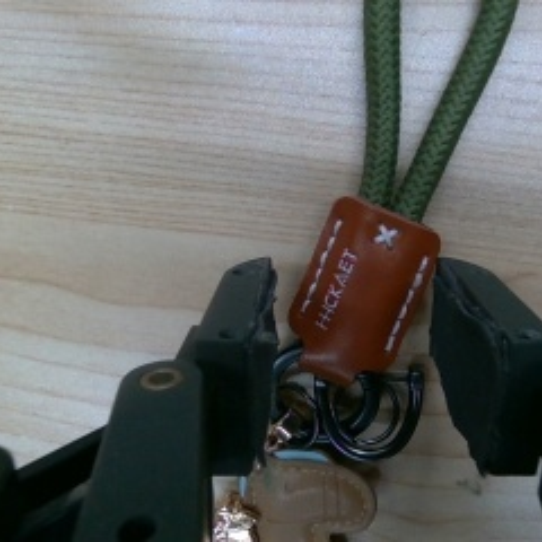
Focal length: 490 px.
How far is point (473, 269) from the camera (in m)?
0.102
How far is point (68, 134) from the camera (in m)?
0.115
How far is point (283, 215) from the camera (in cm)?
11.4
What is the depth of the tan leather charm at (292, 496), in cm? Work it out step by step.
True size ≈ 3.2 cm
Opposite edges: (245, 496), (373, 496)
Size in the image = 373 − 245 = 128 px
Distance = focal length × true size ÷ size in the image = 490 × 3.2 ÷ 128 = 12.2 cm
